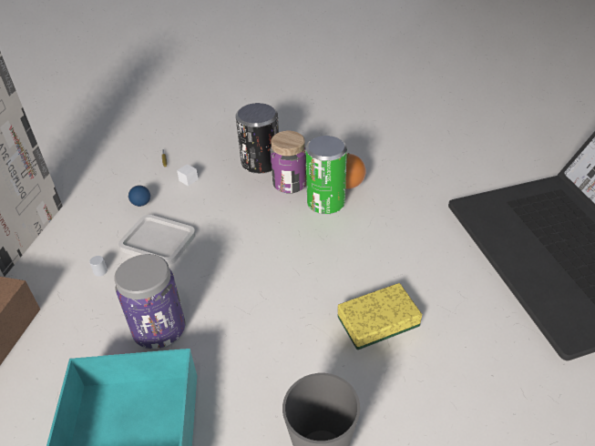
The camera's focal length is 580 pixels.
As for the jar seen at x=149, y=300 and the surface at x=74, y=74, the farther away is the surface at x=74, y=74.
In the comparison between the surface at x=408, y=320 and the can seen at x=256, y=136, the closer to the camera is the surface at x=408, y=320.
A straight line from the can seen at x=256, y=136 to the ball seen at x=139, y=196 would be 22 centimetres long.
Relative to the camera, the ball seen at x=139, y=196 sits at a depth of 99 centimetres.
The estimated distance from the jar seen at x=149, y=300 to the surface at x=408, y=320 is 34 centimetres.
